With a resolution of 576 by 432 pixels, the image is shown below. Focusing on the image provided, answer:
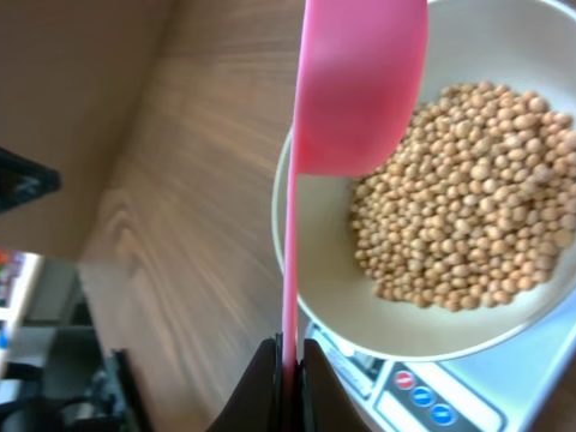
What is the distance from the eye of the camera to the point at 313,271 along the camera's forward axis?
0.732ft

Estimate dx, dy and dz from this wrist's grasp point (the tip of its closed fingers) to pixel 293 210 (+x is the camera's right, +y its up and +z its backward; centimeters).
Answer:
(0.1, 3.6, -0.2)

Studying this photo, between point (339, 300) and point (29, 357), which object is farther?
point (29, 357)

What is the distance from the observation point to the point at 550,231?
178 mm

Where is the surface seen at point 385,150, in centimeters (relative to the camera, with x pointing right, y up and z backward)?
(2.8, 1.9, -11.2)

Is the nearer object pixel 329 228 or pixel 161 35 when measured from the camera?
pixel 329 228

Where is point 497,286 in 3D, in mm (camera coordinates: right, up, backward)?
(102, -34, -188)

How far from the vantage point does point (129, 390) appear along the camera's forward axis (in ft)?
1.779

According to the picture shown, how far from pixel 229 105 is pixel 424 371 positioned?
1.365ft

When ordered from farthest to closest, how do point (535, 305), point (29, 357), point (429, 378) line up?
1. point (29, 357)
2. point (429, 378)
3. point (535, 305)

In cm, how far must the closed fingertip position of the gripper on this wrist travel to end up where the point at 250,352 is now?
30.4

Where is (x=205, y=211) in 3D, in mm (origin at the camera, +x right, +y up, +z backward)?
(-107, 5, -509)

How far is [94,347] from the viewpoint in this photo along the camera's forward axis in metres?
2.092

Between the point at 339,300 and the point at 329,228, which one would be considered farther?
the point at 329,228

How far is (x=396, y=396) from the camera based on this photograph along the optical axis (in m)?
0.242

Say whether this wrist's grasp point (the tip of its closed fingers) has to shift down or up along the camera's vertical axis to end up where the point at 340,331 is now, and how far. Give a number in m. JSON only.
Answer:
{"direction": "down", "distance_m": 0.020}

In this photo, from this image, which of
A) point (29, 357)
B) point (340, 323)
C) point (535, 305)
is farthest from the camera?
point (29, 357)

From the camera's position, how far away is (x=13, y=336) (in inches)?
71.69

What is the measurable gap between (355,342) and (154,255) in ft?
1.595

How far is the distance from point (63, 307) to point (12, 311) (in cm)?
23.4

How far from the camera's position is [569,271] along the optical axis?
0.525 feet

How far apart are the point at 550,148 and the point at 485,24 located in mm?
66

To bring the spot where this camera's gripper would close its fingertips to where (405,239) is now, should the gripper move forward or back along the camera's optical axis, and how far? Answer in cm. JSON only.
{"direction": "forward", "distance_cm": 12.3}

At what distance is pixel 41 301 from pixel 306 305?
2150mm

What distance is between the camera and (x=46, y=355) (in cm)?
198.3

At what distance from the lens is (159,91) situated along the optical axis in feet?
2.485

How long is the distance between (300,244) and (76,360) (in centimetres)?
228.5
